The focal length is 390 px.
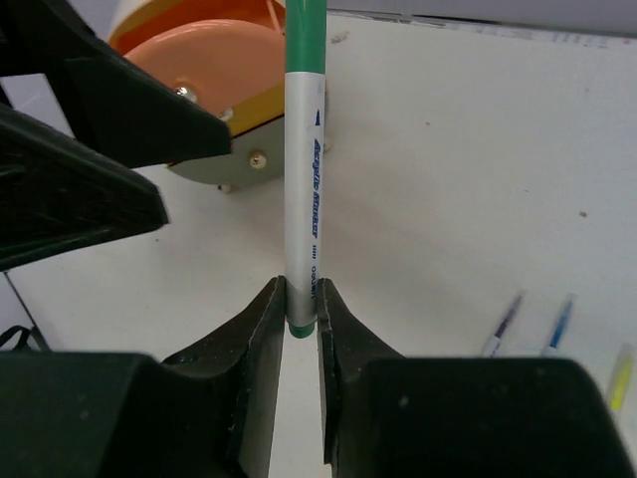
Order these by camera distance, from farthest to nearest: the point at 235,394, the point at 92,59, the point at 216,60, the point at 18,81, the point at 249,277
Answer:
the point at 18,81 → the point at 249,277 → the point at 216,60 → the point at 92,59 → the point at 235,394

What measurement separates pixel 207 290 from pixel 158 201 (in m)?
0.397

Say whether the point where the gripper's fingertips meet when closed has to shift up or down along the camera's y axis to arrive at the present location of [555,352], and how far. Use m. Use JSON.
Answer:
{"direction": "down", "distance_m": 0.072}

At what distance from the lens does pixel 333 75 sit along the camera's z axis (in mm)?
600

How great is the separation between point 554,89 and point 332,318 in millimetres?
478

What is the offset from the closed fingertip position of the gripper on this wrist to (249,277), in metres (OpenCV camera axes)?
(-0.078, 0.023, 0.326)

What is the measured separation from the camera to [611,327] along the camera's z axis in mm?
315

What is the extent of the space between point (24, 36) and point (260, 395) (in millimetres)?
194

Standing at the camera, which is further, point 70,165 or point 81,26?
point 81,26

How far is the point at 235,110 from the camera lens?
0.426m

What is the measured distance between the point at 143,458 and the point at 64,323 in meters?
0.639

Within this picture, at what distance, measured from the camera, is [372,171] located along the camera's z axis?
484 millimetres

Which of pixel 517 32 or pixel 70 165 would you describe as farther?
pixel 517 32

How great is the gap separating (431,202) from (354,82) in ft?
0.825

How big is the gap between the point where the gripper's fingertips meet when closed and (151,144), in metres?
0.109

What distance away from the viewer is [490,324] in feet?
1.150

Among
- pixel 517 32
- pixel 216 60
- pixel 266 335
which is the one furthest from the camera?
pixel 517 32

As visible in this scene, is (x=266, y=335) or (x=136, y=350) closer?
(x=266, y=335)

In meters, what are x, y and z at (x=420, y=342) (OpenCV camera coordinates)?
(0.096, 0.091, 0.366)

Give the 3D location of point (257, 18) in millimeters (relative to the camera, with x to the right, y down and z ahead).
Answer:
(-57, -211, 359)

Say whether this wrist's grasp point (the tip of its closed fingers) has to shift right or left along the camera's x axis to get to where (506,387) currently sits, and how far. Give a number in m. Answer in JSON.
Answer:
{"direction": "right", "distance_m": 0.022}

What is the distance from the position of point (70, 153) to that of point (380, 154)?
42.6cm

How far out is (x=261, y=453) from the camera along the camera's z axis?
0.082m

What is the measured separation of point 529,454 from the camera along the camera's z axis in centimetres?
3.0

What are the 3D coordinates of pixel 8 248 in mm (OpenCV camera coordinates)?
(-86, 1, 107)

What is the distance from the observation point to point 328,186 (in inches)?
19.63

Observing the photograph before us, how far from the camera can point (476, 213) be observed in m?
0.407
